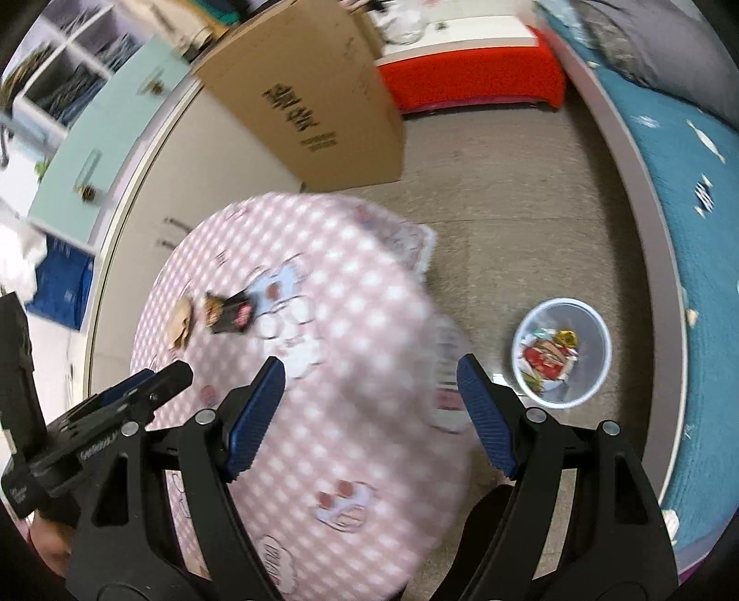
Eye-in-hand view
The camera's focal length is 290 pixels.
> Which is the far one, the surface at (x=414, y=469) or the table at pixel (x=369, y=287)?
The table at pixel (x=369, y=287) is the farther one.
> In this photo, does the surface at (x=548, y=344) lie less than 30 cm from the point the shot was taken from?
No.
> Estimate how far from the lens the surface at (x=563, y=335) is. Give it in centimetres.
It's about 66.5 cm away.
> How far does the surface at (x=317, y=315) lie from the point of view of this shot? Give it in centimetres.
24.7 cm from the camera.
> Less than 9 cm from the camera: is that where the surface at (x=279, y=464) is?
No.
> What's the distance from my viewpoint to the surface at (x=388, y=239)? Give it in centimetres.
It's roughly 42.5 cm from the lens.
